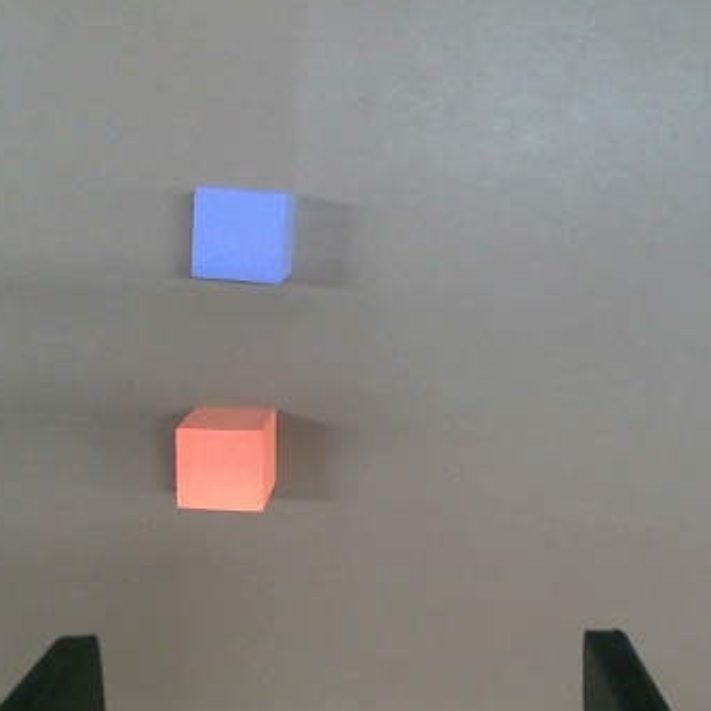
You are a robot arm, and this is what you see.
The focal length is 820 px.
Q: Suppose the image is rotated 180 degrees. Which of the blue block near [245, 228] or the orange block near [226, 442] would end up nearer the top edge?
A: the orange block
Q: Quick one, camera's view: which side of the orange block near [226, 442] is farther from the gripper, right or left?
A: left
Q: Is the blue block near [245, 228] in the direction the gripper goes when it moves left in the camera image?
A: yes
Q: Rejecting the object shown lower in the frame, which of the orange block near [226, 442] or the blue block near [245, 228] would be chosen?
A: the blue block
